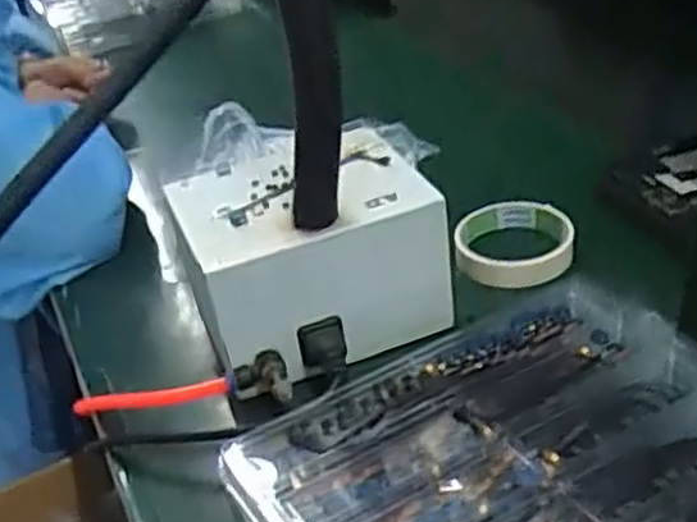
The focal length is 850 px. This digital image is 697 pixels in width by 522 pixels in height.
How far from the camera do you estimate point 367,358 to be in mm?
575

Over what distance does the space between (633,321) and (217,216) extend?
27.4cm

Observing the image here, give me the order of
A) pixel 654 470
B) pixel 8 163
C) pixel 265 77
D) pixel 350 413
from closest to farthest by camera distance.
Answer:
pixel 654 470, pixel 350 413, pixel 8 163, pixel 265 77

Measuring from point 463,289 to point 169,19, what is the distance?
2.312ft

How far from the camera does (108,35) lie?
1.171 meters

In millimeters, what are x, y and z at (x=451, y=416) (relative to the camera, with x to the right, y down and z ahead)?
(59, 89, 476)

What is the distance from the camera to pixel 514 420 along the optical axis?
0.468 m

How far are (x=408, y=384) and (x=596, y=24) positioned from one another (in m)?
1.110

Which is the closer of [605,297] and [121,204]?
[605,297]

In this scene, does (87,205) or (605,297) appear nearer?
(605,297)

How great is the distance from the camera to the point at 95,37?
1.170 m

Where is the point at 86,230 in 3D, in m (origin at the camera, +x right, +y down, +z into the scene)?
(-0.219, -0.024, 0.713)

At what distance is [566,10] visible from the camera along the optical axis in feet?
4.702

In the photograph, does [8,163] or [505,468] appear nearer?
[505,468]

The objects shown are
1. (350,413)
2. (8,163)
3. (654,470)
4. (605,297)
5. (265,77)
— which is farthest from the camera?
(265,77)

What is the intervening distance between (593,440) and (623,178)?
1.077 feet

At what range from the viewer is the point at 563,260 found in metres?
0.609

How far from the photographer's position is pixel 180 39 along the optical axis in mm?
1174

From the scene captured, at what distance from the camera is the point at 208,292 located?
20.13 inches

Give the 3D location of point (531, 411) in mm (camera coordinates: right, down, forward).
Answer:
(103, 85, 472)

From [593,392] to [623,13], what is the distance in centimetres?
109.2

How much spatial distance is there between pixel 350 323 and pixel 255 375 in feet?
0.229

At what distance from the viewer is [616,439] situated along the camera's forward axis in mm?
452
